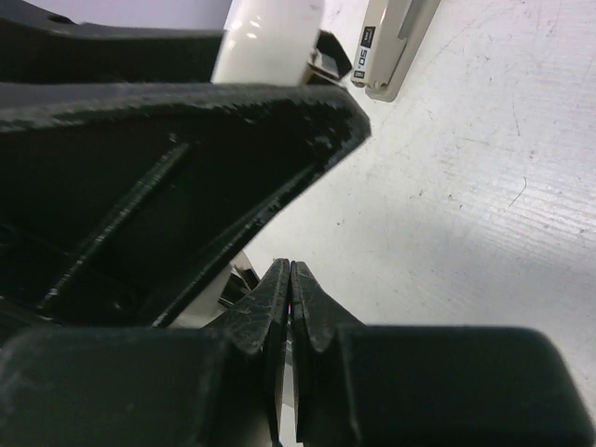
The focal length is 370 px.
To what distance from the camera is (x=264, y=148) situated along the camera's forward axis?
0.074 m

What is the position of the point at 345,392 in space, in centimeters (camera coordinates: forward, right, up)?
(3.1, 0.4, -1.4)

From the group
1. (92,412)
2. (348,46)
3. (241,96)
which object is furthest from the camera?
(348,46)

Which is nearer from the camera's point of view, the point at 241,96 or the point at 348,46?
the point at 241,96

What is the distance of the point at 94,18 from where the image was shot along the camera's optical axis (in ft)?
1.837

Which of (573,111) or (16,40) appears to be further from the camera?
(573,111)

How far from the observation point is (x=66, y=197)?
7.8cm

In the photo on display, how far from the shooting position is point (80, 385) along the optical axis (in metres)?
0.030

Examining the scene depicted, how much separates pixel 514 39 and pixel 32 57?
27.7cm

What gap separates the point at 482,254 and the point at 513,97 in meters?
0.106

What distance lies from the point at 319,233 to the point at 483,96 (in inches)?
7.05

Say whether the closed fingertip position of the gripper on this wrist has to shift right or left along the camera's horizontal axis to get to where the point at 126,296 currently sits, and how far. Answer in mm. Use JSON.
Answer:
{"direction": "left", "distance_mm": 40}

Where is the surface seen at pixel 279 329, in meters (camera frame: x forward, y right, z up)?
(0.080, -0.004, -0.023)

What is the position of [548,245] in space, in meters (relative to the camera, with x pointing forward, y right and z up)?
(0.212, 0.147, -0.014)

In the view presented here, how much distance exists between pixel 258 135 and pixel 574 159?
0.219 meters

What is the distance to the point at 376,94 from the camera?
32.2cm

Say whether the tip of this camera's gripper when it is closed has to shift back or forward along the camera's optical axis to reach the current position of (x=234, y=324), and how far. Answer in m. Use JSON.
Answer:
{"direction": "back", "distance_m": 0.068}

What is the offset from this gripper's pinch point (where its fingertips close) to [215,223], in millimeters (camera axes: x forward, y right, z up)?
(-65, -15, 19)

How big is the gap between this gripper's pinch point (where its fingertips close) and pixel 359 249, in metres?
0.178

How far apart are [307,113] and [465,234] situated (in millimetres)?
215

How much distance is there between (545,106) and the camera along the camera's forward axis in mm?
226

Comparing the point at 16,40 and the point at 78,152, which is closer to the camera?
the point at 78,152

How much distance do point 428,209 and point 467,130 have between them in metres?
0.062

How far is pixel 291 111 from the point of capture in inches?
2.74

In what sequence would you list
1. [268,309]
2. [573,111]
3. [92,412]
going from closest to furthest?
1. [92,412]
2. [268,309]
3. [573,111]

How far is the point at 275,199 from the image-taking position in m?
0.081

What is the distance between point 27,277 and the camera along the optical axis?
8.0 centimetres
